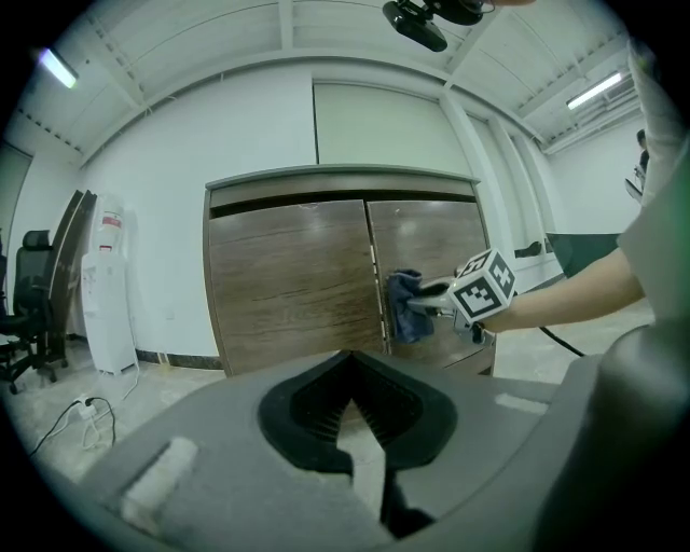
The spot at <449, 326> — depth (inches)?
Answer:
14.5 in
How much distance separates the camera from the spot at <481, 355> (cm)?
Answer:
38.2 cm
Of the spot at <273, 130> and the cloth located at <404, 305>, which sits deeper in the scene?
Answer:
the spot at <273, 130>
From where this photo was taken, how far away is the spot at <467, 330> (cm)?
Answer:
21.3 cm
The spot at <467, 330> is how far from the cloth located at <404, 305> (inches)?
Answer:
5.2 in
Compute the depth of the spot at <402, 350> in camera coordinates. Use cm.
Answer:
35.1 cm
